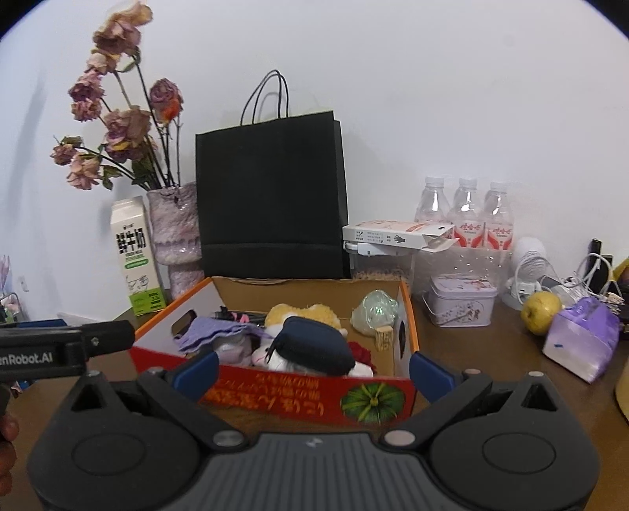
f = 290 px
**Question:** quick q: the spot at pixel [500, 359] farther from cam than the spot at pixel [359, 124]?
**Answer:** No.

**Question:** dist the spot at pixel [254, 254] to the spot at pixel [293, 391] in centimetres?
**Answer:** 27.6

**Question:** Straight-line distance, the spot at pixel [547, 258] to the spot at pixel [392, 288] in centimetres?
**Answer:** 37.3

**Question:** how far is it the spot at pixel [359, 124] to the spot at pixel [500, 359]
Answer in centimetres.
**Answer:** 44.6

